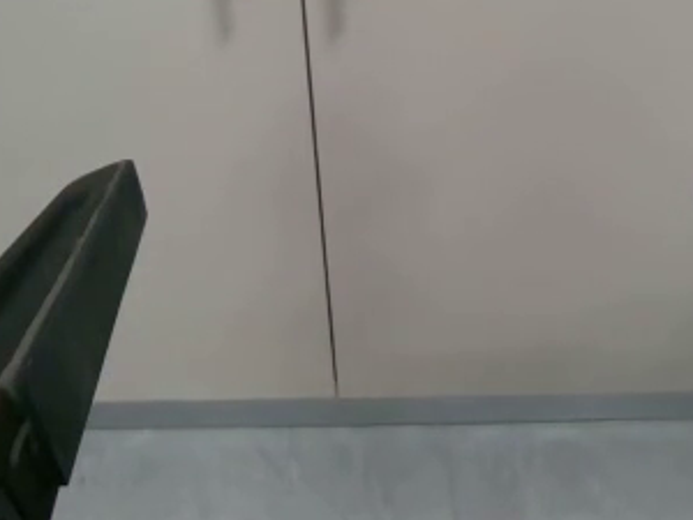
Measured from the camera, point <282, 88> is 54.6 cm away.
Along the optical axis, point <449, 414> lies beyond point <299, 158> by 24.6 cm.
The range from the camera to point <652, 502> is 76.4 cm.
